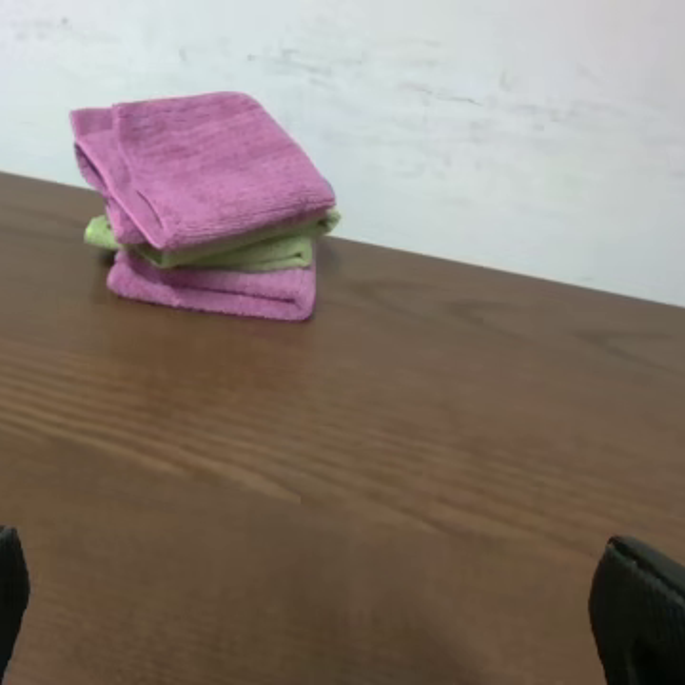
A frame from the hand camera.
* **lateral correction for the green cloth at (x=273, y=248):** left
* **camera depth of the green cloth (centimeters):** 48
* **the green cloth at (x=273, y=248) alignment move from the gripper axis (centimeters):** left: 3 and down: 7
